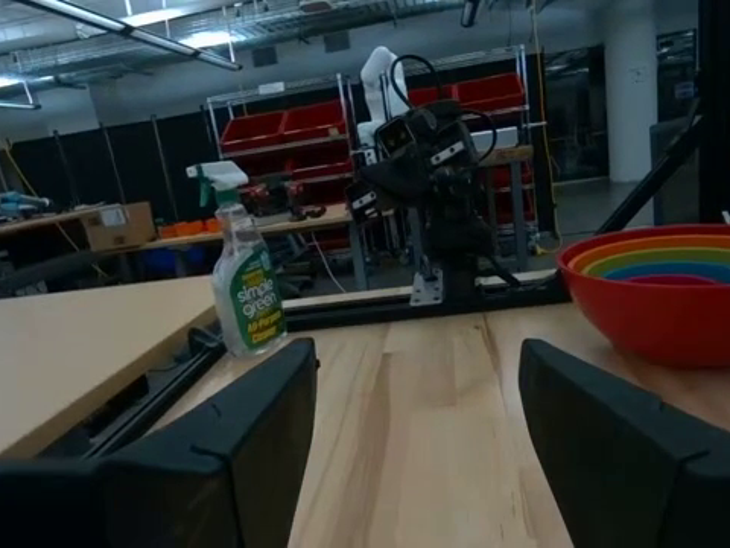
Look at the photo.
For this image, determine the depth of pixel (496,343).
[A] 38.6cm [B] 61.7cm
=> [B]
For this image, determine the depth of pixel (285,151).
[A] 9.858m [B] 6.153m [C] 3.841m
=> [C]
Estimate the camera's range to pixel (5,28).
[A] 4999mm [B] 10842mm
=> [A]
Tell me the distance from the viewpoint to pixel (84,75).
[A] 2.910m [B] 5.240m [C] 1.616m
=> [B]
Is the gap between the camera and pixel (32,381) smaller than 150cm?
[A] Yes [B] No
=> [A]
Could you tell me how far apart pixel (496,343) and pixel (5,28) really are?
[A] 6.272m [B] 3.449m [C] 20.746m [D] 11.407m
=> [A]
